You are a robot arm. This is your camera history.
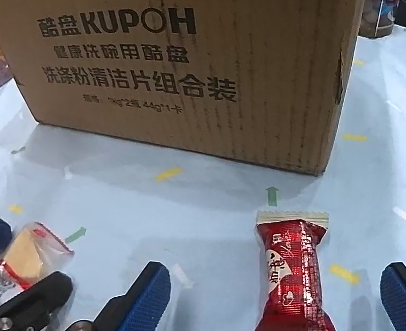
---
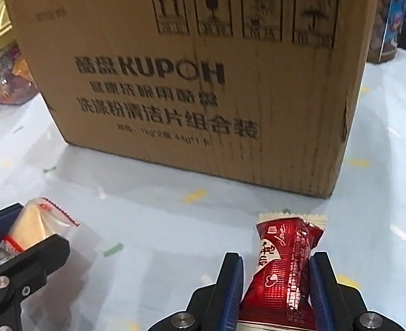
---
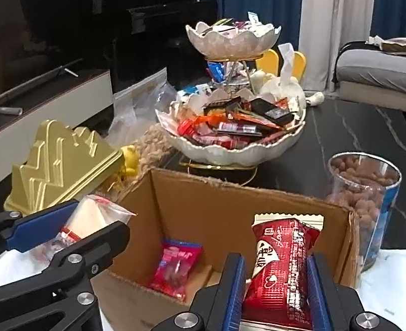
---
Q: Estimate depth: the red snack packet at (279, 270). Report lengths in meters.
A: Roughly 0.109 m from the viewpoint.
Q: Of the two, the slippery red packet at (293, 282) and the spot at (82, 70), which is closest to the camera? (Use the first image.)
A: The slippery red packet at (293, 282) is closer to the camera.
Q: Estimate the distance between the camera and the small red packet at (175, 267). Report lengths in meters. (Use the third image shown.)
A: Estimated at 0.366 m.
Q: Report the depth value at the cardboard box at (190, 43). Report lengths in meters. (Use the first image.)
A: Somewhere near 0.127 m.
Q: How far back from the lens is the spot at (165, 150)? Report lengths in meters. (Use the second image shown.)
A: 0.214 m.
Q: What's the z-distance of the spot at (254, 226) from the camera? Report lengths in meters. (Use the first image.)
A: Somewhere near 0.152 m.
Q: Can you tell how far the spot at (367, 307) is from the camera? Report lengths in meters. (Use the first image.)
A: Approximately 0.113 m.
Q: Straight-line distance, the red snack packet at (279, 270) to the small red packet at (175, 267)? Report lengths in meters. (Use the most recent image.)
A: Approximately 0.279 m.
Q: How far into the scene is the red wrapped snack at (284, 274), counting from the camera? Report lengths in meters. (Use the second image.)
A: I'd say 0.105 m.
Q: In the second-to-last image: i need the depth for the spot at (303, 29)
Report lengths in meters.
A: 0.111 m from the camera.
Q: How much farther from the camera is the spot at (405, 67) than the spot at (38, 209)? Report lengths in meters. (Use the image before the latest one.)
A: About 0.114 m.
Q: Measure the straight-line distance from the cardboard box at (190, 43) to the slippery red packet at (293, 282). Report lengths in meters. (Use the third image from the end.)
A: About 0.108 m, straight-line.
